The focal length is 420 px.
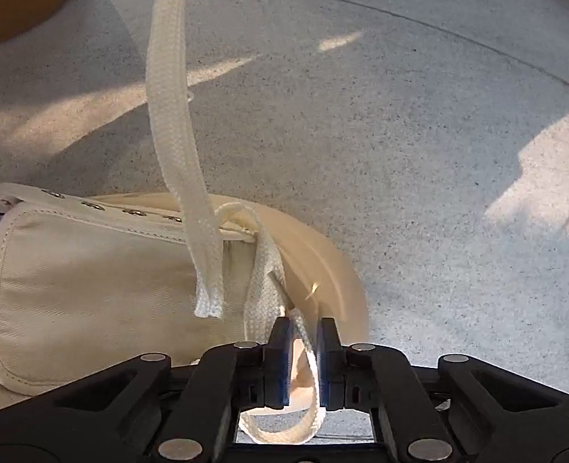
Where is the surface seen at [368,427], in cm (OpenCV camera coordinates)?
(4.9, 11.7, 23.2)

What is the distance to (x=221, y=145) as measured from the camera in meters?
0.253

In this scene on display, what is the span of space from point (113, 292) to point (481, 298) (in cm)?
22.3

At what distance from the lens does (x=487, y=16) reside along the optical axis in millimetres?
313

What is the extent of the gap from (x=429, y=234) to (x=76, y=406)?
0.773 feet

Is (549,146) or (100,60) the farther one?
(549,146)

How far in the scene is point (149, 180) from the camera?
242 mm

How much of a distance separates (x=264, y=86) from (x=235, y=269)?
14.6 cm

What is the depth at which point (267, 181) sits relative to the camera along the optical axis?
252mm

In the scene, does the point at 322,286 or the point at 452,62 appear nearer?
the point at 322,286

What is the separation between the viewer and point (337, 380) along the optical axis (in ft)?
0.324

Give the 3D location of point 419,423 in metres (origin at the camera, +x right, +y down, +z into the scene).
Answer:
(0.021, 0.031, 0.061)

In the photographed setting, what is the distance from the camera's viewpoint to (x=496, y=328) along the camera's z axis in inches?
10.09

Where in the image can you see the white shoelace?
(174, 68)

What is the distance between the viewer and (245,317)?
6.35 inches

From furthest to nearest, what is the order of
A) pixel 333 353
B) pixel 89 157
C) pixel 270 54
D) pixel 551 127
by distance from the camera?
pixel 551 127
pixel 270 54
pixel 89 157
pixel 333 353

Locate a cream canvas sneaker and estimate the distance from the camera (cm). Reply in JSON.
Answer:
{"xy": [81, 274], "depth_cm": 15.6}

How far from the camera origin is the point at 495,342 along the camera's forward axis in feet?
0.834

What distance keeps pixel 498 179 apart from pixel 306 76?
0.509ft
